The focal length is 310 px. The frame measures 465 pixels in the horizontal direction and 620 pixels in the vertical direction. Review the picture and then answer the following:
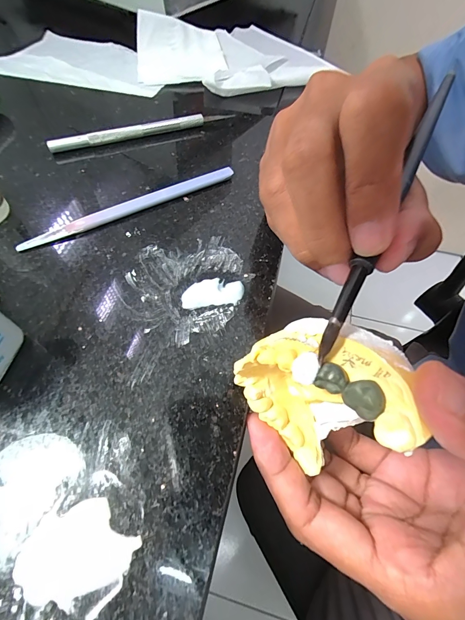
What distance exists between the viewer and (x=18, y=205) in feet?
0.620

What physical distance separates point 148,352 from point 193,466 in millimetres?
53

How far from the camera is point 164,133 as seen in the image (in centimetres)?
23.6

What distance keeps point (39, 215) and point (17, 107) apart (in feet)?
0.474

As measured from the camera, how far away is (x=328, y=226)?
0.362ft

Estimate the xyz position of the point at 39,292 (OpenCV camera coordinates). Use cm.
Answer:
(-10.0, -0.9, 15.7)

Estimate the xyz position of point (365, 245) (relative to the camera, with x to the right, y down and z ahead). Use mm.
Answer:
(46, -22, 108)

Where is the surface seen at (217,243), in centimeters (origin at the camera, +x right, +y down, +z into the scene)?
(-0.9, -4.0, 18.1)

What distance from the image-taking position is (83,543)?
10.6cm

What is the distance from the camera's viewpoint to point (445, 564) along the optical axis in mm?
101

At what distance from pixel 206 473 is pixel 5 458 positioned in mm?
79

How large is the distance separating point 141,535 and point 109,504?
16 mm

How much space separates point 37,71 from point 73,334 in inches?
13.40

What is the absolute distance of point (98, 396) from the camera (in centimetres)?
13.2

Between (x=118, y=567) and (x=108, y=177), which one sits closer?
(x=118, y=567)

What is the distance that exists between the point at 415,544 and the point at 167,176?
9.08 inches

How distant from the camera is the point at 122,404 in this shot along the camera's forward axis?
131mm

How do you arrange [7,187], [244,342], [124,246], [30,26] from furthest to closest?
1. [30,26]
2. [7,187]
3. [124,246]
4. [244,342]

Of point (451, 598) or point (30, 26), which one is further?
point (30, 26)

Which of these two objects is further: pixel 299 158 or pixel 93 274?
pixel 93 274

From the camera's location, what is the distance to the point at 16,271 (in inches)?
6.45

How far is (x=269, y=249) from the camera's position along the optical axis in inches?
7.07

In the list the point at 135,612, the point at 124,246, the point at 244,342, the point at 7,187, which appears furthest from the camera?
the point at 7,187
